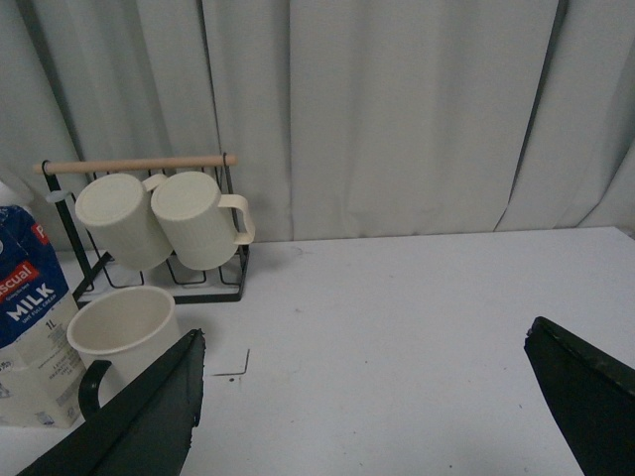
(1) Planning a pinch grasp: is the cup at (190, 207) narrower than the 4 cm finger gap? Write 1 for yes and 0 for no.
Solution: 0
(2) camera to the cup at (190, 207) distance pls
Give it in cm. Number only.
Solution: 42.8
